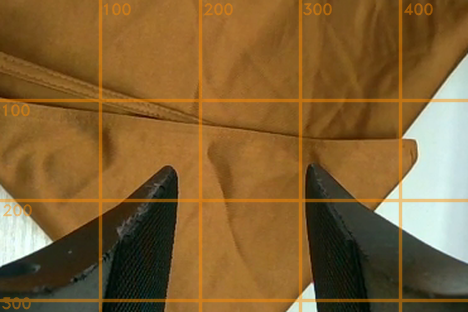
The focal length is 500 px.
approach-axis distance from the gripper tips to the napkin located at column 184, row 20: 14.5cm
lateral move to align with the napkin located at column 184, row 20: 3.1cm left
